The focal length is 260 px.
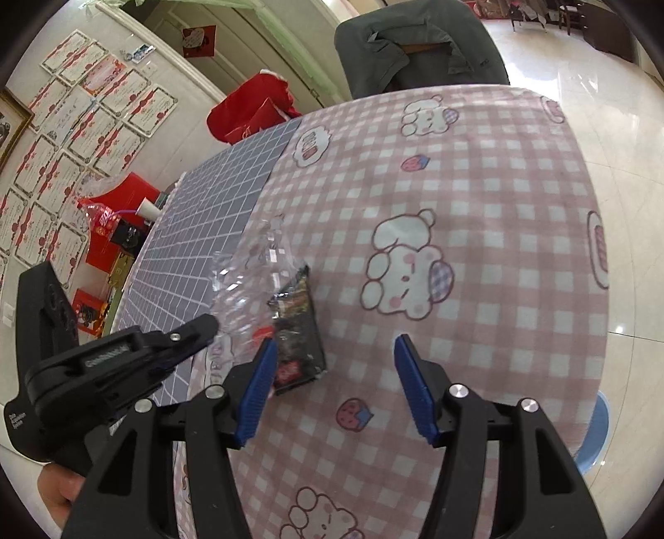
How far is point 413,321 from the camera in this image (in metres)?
0.148

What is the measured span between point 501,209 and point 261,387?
0.175m

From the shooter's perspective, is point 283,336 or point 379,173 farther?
point 379,173

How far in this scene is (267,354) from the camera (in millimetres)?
105

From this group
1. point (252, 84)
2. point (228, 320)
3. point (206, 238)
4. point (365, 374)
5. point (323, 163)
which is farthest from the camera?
point (252, 84)

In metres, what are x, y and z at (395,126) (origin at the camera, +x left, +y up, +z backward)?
(-0.066, 0.163, -0.234)

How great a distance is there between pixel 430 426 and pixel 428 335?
0.079 metres

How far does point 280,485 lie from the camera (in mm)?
141

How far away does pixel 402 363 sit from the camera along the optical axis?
103 mm

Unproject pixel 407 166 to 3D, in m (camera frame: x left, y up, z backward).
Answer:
(-0.064, 0.097, -0.201)

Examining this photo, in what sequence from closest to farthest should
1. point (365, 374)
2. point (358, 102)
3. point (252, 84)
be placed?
point (365, 374) → point (358, 102) → point (252, 84)

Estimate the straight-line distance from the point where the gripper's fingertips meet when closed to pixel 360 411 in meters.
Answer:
0.049

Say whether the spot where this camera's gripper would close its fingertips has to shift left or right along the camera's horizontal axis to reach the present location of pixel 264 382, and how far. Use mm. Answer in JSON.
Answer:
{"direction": "left", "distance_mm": 29}

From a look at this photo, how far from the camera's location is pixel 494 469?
85 millimetres

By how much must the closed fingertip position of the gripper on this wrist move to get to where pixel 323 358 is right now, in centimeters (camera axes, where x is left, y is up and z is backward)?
(0.8, -1.7, -3.6)

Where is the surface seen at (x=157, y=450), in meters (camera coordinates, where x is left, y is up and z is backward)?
(0.052, -0.051, -0.049)

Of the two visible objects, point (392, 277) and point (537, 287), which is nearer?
point (537, 287)

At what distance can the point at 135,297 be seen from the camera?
536mm

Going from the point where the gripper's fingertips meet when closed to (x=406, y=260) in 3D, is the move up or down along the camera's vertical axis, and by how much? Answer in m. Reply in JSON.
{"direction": "up", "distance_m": 0.049}

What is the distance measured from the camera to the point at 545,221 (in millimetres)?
120

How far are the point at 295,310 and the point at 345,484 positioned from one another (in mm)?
129

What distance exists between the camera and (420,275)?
15.8 cm

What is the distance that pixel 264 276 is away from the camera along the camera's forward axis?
23.9 centimetres

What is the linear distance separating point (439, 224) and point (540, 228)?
0.237ft

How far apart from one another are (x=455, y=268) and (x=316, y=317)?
0.103 meters

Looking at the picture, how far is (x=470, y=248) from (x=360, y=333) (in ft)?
0.299

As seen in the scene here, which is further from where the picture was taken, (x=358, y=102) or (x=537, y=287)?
(x=358, y=102)
